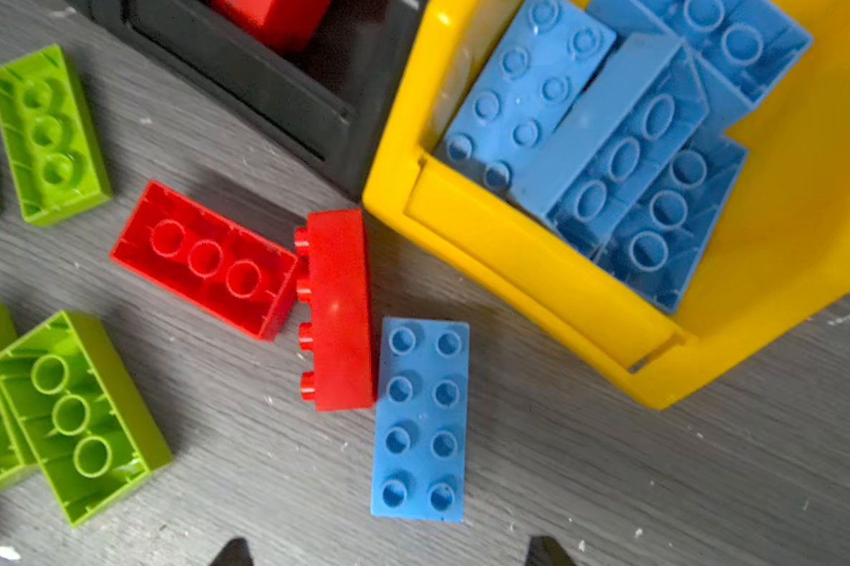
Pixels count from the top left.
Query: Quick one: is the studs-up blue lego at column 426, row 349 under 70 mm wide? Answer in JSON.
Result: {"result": true}
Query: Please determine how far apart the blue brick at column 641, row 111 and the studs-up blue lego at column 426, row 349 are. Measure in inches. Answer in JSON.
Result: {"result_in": 3.9}
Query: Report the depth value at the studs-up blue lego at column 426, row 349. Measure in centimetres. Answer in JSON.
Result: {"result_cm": 17.1}
